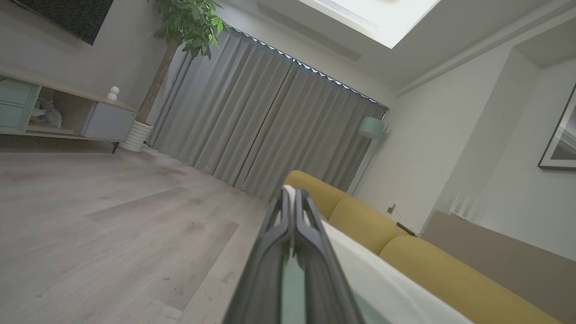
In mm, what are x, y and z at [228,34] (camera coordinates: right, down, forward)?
(-834, -1790, 3416)

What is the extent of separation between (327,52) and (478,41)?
1844mm

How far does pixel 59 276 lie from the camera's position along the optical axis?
2.599ft

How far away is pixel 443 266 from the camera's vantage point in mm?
972

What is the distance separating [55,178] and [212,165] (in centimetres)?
205.4

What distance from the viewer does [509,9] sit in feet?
5.335

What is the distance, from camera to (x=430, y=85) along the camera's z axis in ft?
8.452

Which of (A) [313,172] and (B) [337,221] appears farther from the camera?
(A) [313,172]

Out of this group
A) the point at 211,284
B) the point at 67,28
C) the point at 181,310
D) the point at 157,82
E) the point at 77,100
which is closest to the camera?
the point at 181,310

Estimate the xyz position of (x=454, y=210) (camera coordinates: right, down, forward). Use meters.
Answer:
(1.106, 0.324, 1.526)

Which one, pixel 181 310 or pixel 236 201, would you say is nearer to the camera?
pixel 181 310

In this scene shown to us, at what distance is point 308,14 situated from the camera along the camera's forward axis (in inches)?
112.83

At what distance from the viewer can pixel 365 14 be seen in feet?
8.277

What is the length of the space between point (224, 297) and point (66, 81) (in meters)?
2.152

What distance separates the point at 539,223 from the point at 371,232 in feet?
2.875

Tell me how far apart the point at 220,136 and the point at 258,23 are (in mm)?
1653

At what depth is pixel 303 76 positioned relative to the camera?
3.474 metres

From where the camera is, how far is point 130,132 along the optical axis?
2.585m

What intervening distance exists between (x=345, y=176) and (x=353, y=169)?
0.148 metres

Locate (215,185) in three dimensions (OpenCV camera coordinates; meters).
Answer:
(-0.934, 0.305, 3.028)

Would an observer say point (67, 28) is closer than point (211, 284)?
No

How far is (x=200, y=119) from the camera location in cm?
339.7

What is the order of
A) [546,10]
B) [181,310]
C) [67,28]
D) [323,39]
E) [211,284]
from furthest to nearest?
[323,39], [67,28], [546,10], [211,284], [181,310]
